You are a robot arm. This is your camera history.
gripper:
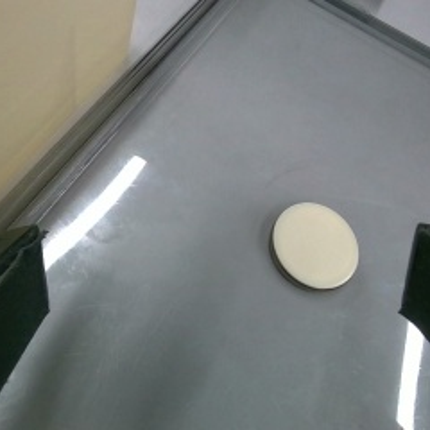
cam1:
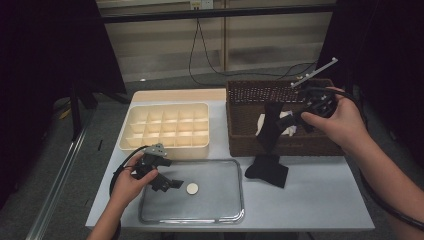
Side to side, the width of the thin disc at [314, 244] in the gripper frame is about 0.036m.
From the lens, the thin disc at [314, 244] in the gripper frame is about 0.150m away.
